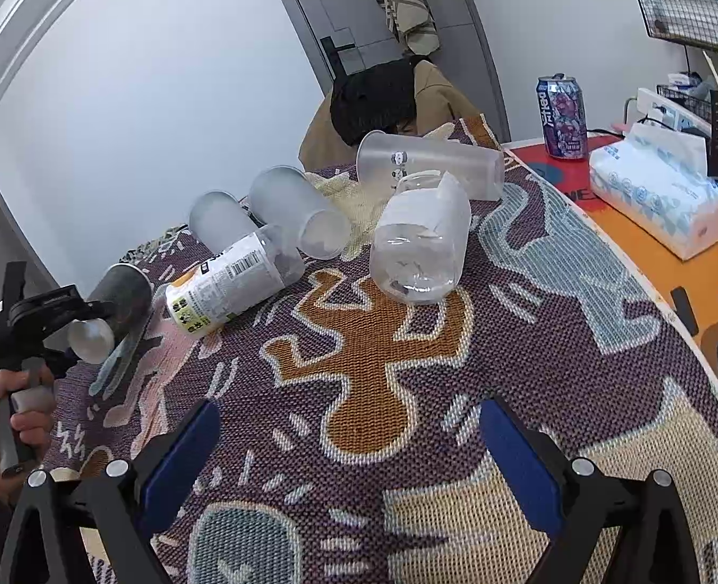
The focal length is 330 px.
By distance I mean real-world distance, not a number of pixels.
The distance separating the point at (418,210) and the point at (515,227) is roughly 0.114 m.
Looking through the camera, the point at (365,573) is about 0.110 m away.
Comparing the point at (187,206) with the point at (504,210), the object at greater depth is the point at (187,206).
Relative to the point at (424,420), the point at (418,210) is further back by 0.049 m.
The camera depth at the point at (551,163) is 0.361 m.
Seen from the camera, the point at (515,227) lies at a depth of 0.271 m.
